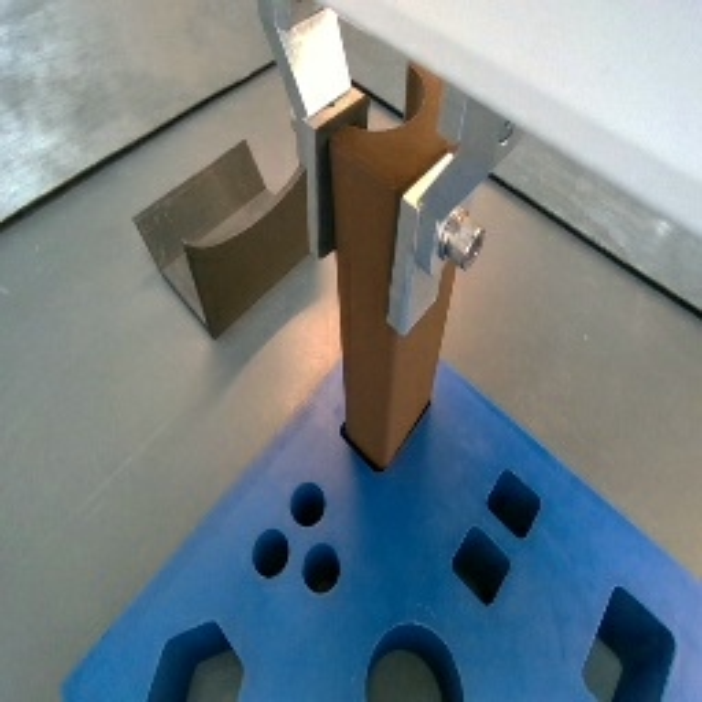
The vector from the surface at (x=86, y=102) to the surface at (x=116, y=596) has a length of 37.2 centimeters.
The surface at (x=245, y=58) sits 53.2 centimeters from the camera.
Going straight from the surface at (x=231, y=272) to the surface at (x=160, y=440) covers 10.6 centimeters.
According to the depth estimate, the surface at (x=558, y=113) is 6.7 centimeters from the camera.
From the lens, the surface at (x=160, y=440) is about 30.6 centimeters away.
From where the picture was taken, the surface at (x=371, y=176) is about 12.8 centimeters away.
